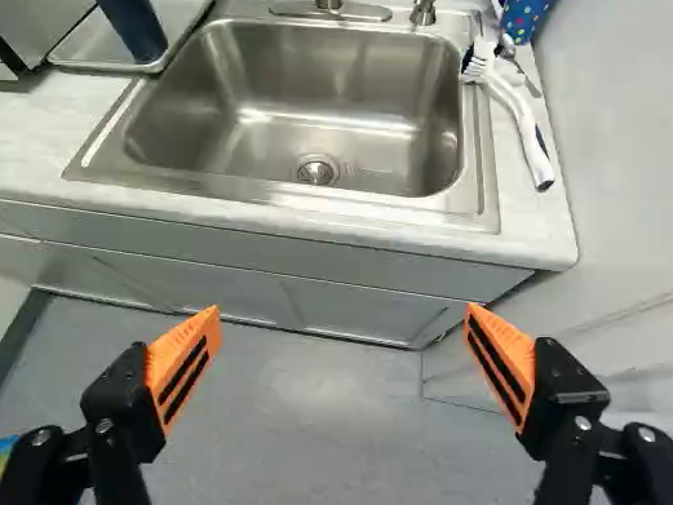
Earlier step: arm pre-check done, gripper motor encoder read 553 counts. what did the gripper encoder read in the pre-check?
The gripper encoder read 553 counts.
Would you say the dark cup at (123, 0) lies more than 90 cm from where the camera is? (Y/N)
N
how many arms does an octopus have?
Eight arms
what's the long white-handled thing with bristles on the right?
It's a scrub brush.
Between the sink at (283, 133) and the small tray at (109, 57), what's the distance? Answer in a sentence.
The segment joining the sink at (283, 133) and the small tray at (109, 57) has a length of 36.7 cm.
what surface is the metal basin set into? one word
Countertop
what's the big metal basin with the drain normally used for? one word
Washing
